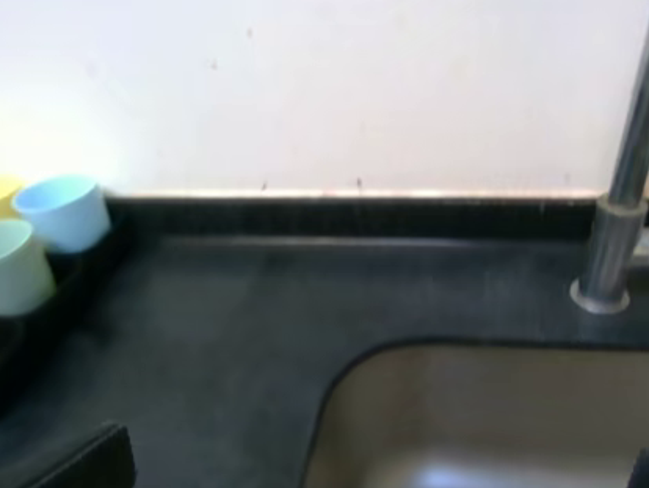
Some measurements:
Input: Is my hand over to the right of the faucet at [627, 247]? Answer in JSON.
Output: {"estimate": false}
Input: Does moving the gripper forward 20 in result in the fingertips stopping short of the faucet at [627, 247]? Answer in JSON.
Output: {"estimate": false}
